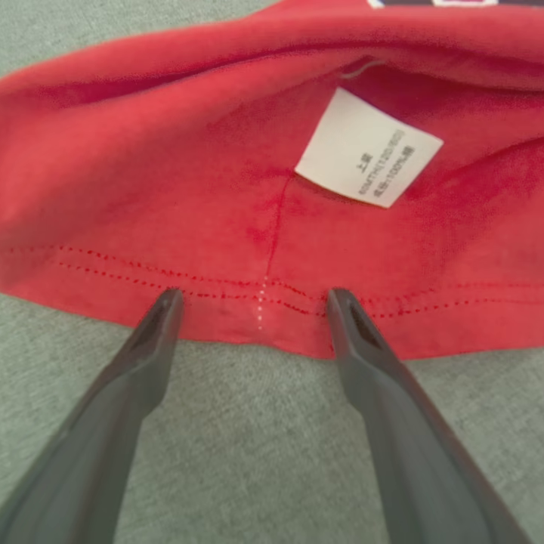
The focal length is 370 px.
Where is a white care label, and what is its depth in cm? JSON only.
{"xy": [368, 153], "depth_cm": 9.6}
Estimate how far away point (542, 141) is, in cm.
9.5
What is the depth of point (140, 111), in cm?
7.6
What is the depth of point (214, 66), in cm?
7.5
